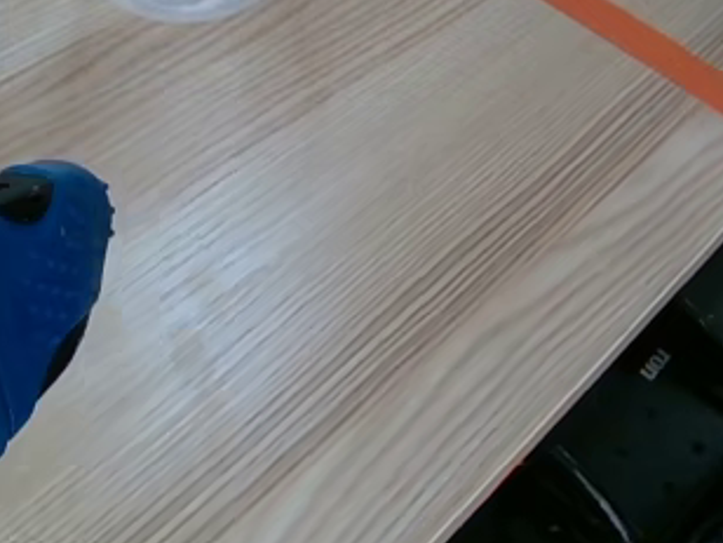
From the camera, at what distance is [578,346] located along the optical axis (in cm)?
26.8

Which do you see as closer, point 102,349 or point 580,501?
point 102,349

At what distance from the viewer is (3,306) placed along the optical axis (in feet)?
0.307

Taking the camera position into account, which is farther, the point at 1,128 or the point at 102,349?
the point at 1,128

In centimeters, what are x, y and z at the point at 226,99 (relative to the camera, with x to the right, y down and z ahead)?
(-4.6, -5.8, 31.3)

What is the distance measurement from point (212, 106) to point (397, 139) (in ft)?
0.208

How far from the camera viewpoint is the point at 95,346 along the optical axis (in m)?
0.258

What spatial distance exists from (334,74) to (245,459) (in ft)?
0.471

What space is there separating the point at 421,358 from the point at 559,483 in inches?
8.50

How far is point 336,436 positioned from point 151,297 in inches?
2.67

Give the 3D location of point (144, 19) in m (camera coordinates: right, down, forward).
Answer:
(-0.079, -0.091, 0.332)

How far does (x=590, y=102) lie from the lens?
0.323 metres

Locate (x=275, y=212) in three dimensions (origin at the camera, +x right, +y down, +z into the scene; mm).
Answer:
(-26, -19, 288)

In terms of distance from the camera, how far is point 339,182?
29.6 centimetres

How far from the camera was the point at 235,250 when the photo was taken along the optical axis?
0.916ft

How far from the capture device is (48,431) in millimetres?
244

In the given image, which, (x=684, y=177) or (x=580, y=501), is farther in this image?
(x=580, y=501)

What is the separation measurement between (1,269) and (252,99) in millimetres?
229

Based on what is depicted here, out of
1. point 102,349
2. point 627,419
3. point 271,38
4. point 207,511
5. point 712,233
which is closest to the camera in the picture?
point 207,511

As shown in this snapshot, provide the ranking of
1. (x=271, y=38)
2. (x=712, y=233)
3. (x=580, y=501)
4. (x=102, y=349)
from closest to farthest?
(x=102, y=349) < (x=712, y=233) < (x=271, y=38) < (x=580, y=501)

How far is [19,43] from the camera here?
32.2 centimetres

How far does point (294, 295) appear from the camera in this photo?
0.892 ft

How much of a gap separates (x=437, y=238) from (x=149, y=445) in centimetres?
10.5
